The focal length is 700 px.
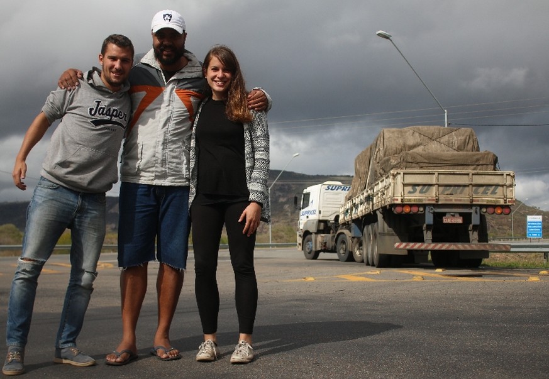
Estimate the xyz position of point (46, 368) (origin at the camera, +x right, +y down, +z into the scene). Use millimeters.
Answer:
(-1401, 1096, 4324)

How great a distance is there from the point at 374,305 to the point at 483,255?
8656 mm

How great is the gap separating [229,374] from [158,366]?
1.80 ft

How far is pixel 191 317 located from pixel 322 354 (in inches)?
107

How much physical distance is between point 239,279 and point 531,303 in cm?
415

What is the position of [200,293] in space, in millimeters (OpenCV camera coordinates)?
(-484, 683, 4637)

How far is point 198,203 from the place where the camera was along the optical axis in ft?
15.1

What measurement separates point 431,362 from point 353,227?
1626 cm

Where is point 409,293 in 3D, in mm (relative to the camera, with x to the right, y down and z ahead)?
(1712, 1322, 8922)

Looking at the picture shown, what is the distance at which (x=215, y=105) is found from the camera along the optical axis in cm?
468

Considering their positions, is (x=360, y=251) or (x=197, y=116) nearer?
(x=197, y=116)

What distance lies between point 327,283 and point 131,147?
7.18 meters

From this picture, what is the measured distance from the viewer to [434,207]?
14977mm

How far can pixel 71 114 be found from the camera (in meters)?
4.48

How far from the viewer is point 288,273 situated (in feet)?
50.2

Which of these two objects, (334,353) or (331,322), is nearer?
(334,353)

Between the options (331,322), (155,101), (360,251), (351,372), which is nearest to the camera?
(351,372)

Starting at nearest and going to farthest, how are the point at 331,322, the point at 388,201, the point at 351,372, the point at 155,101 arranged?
1. the point at 351,372
2. the point at 155,101
3. the point at 331,322
4. the point at 388,201

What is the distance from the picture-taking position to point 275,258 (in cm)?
2656

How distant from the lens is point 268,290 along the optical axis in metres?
10.4

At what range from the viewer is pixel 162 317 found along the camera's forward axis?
469cm

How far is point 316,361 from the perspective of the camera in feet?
14.0

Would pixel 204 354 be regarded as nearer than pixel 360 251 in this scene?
Yes
